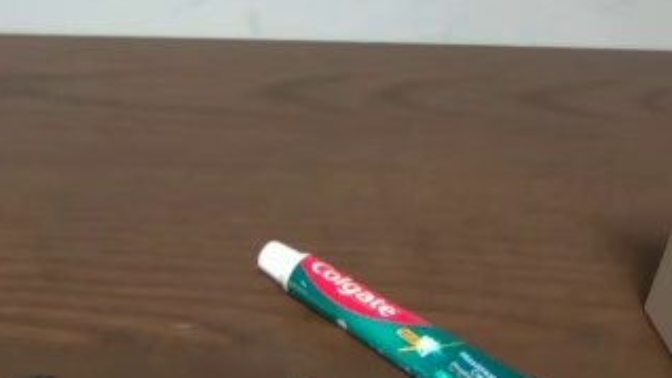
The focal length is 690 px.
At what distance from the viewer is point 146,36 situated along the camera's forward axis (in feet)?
1.97

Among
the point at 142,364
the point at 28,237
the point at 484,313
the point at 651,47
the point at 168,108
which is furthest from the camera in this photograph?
the point at 651,47

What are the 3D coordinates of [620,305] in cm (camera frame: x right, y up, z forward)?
(14.4, -5.9, 34.1)

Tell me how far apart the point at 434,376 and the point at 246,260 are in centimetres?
12.4

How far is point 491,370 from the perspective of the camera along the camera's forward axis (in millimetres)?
291

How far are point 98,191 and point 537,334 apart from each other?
0.860ft

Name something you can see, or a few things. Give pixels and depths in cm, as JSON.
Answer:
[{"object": "toothpaste tube", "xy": [400, 341], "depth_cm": 30.1}]

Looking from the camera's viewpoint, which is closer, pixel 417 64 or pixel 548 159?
pixel 548 159

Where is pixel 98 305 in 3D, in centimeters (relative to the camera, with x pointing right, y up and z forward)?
(-11.4, -5.6, 33.9)

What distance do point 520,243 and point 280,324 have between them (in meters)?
0.14

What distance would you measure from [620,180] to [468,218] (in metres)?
0.12

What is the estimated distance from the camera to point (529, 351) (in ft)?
1.04

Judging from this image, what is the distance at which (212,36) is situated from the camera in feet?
1.98

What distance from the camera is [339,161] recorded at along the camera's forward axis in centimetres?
44.8

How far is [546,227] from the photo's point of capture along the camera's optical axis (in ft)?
1.29

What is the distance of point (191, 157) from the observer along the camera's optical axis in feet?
1.47

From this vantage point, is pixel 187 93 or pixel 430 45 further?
pixel 430 45

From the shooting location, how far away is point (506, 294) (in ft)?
1.14
